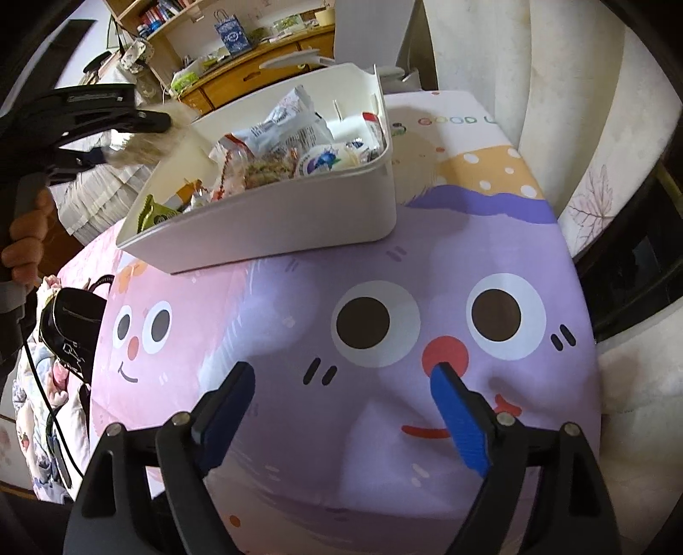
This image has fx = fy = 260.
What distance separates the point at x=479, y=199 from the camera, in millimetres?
I'd say 209 millimetres.
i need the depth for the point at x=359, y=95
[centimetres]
Approximately 28.1 centimetres.
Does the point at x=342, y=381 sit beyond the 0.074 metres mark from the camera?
Yes.
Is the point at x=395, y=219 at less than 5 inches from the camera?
No.
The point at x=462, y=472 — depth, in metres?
The camera is 0.132 metres from the point at x=462, y=472.
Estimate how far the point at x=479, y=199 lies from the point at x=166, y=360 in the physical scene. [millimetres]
Estimated: 363 millimetres.
